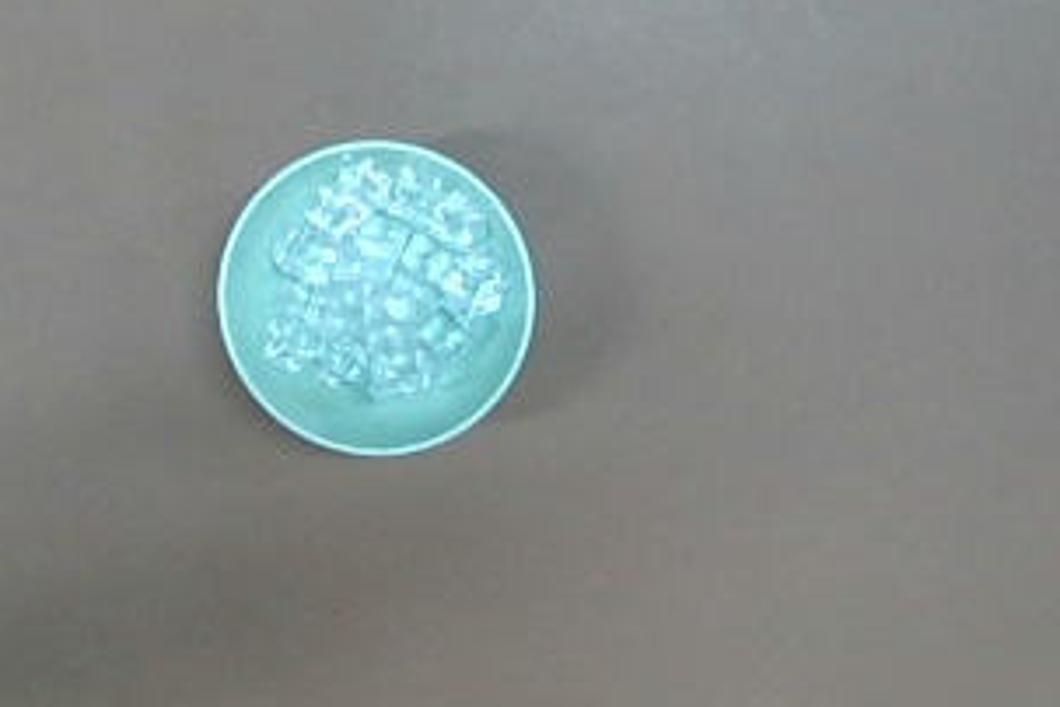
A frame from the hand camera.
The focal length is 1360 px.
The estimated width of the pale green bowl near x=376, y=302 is 5.3 in.
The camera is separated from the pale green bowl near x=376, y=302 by 23.6 in.
